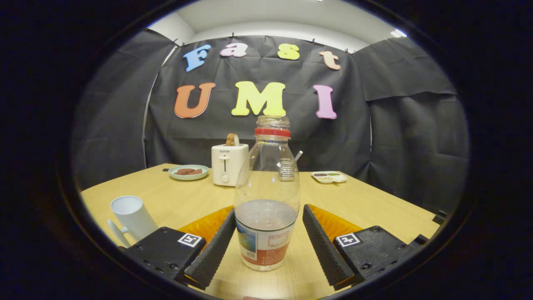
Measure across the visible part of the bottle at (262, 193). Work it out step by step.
Physical size ≈ 5.7 cm
Opposite edges: (235, 193), (299, 193)
Apparent size = 299 − 235 = 64 px
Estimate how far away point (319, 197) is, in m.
0.413
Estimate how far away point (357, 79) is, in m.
0.839
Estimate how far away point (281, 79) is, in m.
0.824
